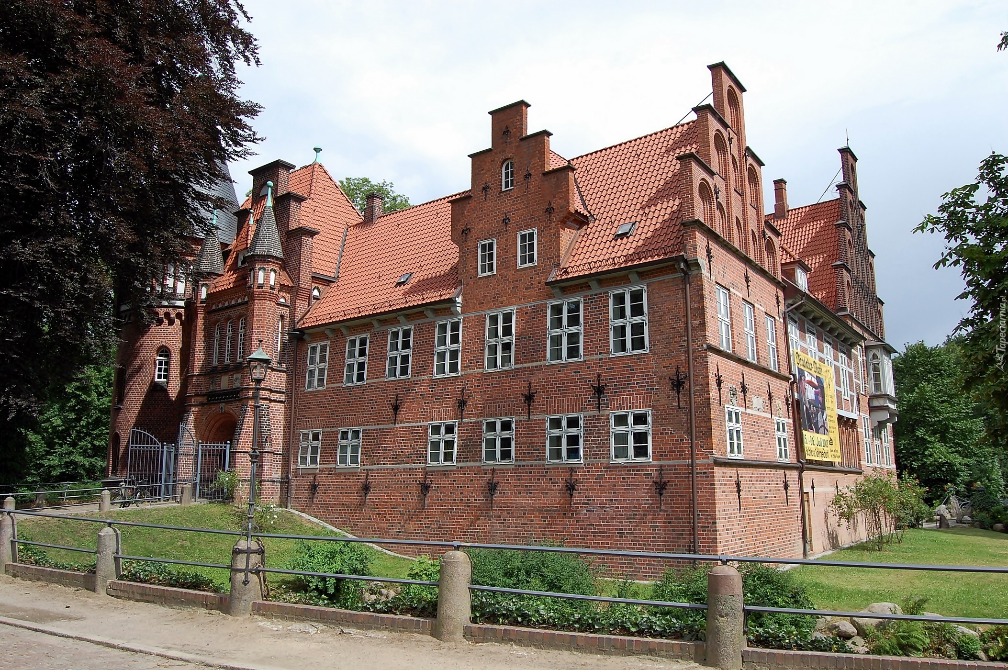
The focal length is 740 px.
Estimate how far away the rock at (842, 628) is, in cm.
879.7
